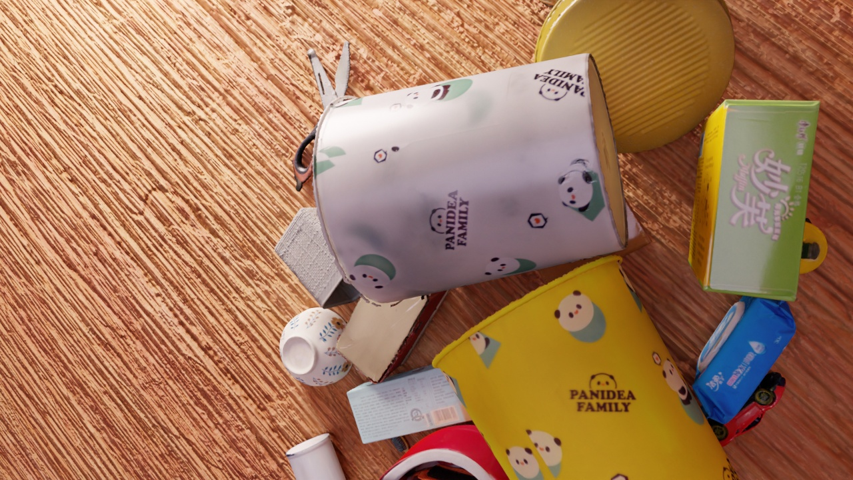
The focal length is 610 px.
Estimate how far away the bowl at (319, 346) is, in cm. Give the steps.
Opposite edges: (315, 307), (315, 386)
Real span ~ 11.2 cm
Apparent span = 386 - 307 = 79 px
Depth = focal length * real span / apparent span = 610 * 11.2 / 79 = 86.5 cm
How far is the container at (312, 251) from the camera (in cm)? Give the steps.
Opposite edges: (300, 208), (349, 303)
Real span ~ 14.5 cm
Apparent span = sqrt((349 - 300)**2 + (303 - 208)**2) = 107 px
Depth = focal length * real span / apparent span = 610 * 14.5 / 107 = 82.7 cm
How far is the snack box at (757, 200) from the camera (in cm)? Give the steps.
Opposite edges: (757, 100), (757, 297)
Real span ~ 18.4 cm
Apparent span = 297 - 100 = 197 px
Depth = focal length * real span / apparent span = 610 * 18.4 / 197 = 57.0 cm
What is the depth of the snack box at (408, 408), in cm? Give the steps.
Opposite edges: (354, 419), (455, 391)
Real span ~ 13.8 cm
Apparent span = sqrt((455 - 354)**2 + (419 - 391)**2) = 105 px
Depth = focal length * real span / apparent span = 610 * 13.8 / 105 = 80.2 cm
